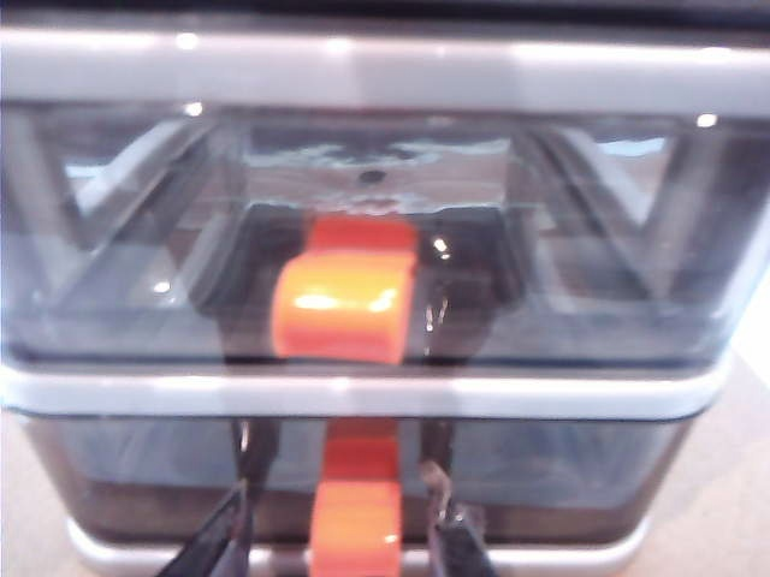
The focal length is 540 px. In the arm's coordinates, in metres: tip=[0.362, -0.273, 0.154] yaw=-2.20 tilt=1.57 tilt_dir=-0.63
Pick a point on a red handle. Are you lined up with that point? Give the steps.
Red handle: at (356, 530)
Going straight down, the gripper lands at: (341, 508)
Error right in the picture ≈ 0.003 m
Error up in the picture ≈ -0.003 m
Picture right, in the arm's axes = (cos(yaw), sin(yaw)) = (cos(-2.20), sin(-2.20)) = (-0.589, -0.808)
Picture up, in the arm's axes = (-sin(yaw), cos(yaw)) = (0.808, -0.589)
Move = error right × picture right + error up × picture up = 0.003 × (-0.589, -0.808) + (-0.003) × (0.808, -0.589) = (-0.004, -0.001) m
Target = tip + move = (0.362, -0.273) + (-0.004, -0.001) = (0.358, -0.274) m
Length of the move = √((-0.004)² + (-0.001)²) = 0.004 m
Lined up (within 0.02 m)? 0.004 < 0.02, so yes
